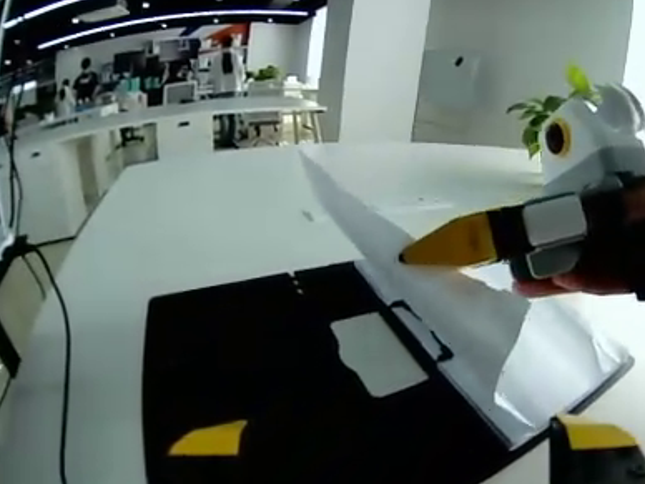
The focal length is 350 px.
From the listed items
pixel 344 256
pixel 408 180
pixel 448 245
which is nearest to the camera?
pixel 448 245

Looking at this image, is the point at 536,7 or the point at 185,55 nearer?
the point at 536,7

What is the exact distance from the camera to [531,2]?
7.004 ft

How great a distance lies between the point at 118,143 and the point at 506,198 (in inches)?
225.27

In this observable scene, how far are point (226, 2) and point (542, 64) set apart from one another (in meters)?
5.971

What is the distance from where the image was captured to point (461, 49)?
297.5 cm

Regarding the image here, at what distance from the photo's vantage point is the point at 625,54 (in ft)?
4.984

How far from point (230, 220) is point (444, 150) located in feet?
2.938

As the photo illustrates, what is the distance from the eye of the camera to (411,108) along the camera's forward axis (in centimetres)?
302.6

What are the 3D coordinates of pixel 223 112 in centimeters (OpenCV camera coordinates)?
(-72.1, -89.2, 227.3)

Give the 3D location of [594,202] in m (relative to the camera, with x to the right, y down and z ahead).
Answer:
(0.141, -0.024, 0.143)

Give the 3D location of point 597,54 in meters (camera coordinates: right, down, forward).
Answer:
(1.923, -1.488, 1.731)

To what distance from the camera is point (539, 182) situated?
0.921 metres

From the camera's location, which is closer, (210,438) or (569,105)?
(210,438)

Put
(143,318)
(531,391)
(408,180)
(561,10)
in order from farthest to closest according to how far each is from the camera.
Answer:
(561,10) → (408,180) → (143,318) → (531,391)

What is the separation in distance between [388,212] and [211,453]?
1.908 feet

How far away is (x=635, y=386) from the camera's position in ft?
0.762

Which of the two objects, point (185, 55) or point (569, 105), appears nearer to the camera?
point (569, 105)

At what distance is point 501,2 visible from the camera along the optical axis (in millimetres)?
2421

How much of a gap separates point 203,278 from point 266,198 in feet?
0.932

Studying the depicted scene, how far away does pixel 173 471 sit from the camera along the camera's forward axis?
72 millimetres

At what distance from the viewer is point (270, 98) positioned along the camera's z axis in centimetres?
300.1

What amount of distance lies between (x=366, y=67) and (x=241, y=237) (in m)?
2.634
